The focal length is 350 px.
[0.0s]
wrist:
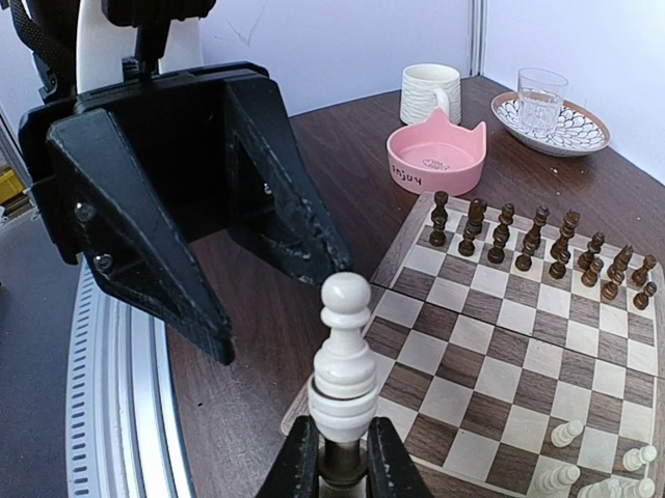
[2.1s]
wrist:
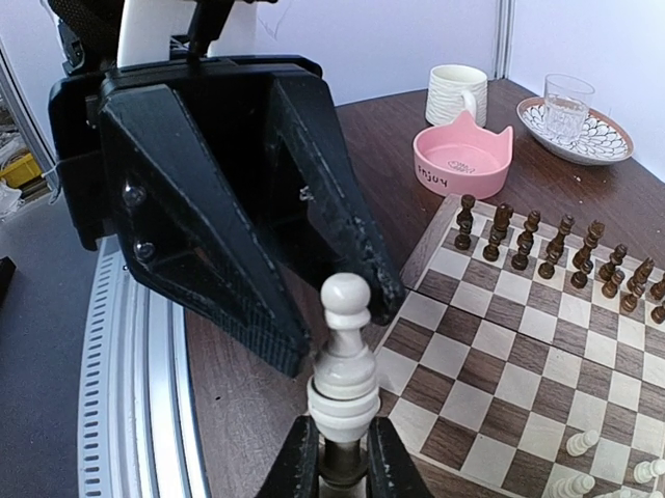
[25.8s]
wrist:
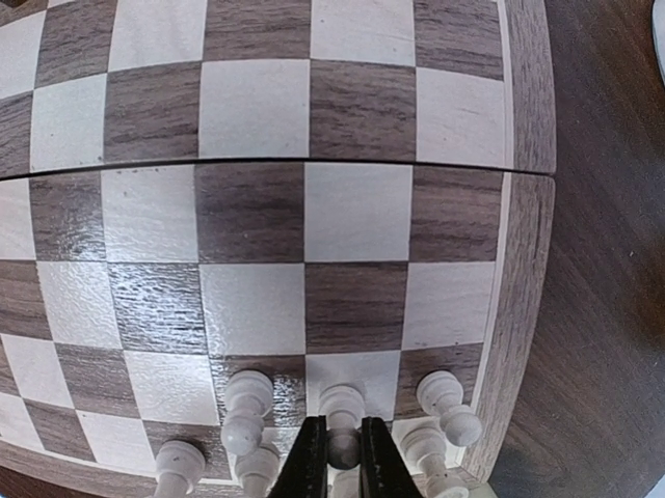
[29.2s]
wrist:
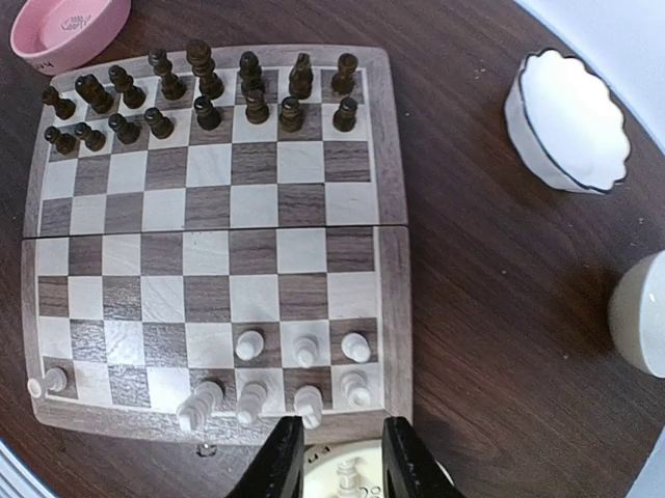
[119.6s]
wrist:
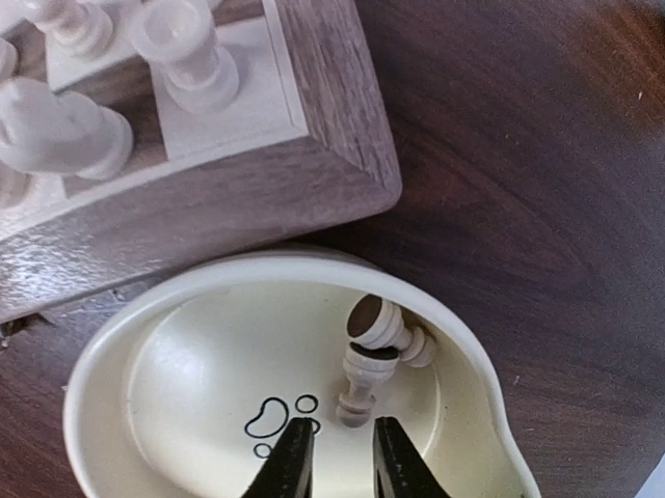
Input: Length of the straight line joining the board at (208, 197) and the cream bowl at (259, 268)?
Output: 2.3 cm
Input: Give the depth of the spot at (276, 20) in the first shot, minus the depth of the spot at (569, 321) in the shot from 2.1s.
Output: 29.1 cm
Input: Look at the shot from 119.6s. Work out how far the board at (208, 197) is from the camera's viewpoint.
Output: 7.8 cm
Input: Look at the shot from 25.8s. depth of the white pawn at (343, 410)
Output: 9.9 cm
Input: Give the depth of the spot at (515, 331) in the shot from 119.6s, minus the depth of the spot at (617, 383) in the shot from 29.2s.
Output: -14.2 cm
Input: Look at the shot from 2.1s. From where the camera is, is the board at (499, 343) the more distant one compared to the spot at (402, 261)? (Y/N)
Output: N
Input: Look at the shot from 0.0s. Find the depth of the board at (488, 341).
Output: 24.6 cm
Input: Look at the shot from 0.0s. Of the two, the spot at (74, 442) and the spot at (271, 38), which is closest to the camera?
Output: The spot at (74, 442)
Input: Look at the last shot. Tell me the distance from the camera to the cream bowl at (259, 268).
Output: 6.9 cm
